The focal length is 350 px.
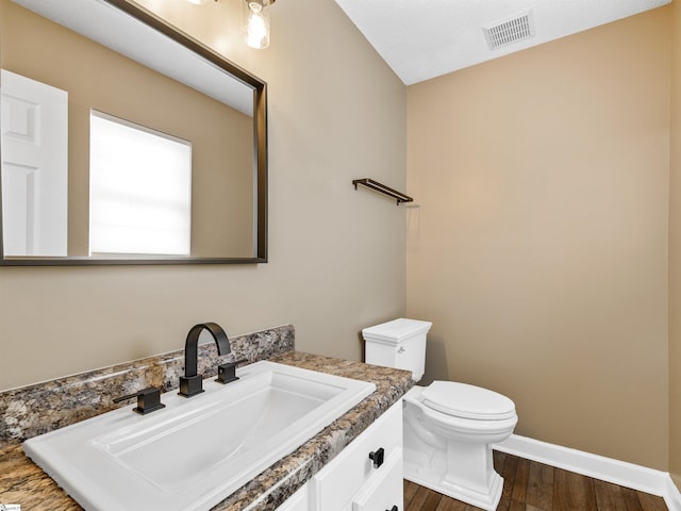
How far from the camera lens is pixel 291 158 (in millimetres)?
1467

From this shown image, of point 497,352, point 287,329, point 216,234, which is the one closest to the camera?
point 216,234

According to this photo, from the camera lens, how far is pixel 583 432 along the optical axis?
2.01 m

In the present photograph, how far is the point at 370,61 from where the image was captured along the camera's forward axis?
84.0 inches

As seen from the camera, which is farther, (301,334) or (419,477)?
(419,477)

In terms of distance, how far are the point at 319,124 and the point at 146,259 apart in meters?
1.04

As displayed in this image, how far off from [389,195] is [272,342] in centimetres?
134

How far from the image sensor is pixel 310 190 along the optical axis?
1583 mm

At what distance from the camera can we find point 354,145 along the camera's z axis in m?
1.94

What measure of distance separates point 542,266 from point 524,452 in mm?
1131

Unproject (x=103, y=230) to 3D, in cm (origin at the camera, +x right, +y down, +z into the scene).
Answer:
(-57, -6, 86)

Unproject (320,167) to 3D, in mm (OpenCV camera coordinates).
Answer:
(-92, -410, 1652)

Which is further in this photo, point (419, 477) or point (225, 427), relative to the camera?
point (419, 477)

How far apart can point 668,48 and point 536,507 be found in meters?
2.43

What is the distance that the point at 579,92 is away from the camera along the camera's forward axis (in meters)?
2.05

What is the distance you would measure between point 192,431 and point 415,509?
137 cm

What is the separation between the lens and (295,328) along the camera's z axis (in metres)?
1.48

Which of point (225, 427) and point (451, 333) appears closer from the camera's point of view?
point (225, 427)

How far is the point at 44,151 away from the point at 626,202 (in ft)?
8.14

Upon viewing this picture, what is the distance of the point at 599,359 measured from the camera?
1984 mm

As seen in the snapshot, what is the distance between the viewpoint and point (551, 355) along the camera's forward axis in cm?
211

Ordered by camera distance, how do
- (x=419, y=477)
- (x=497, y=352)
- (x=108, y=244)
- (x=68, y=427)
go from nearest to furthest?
(x=68, y=427), (x=108, y=244), (x=419, y=477), (x=497, y=352)

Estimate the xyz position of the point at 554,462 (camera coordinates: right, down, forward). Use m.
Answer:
(1.24, 1.20, 2.05)
